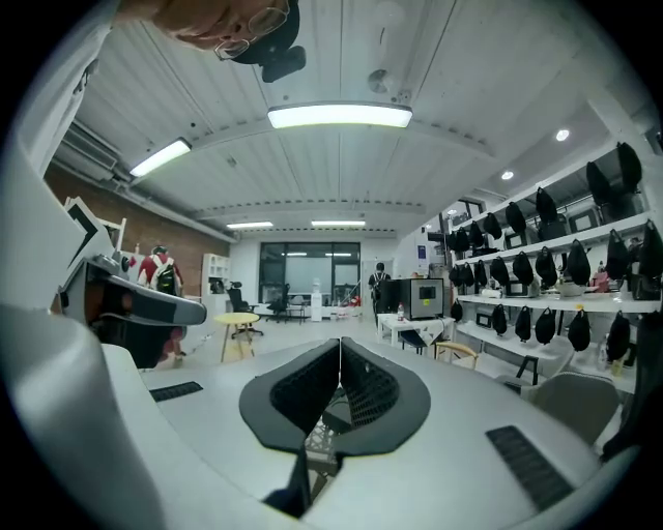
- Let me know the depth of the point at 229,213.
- Approximately 3.06 metres.
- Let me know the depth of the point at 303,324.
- Approximately 3.97 metres.
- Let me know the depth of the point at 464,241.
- Approximately 1.48 metres.
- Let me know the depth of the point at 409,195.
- Approximately 2.79 metres.
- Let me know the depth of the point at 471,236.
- Approximately 1.33 metres.
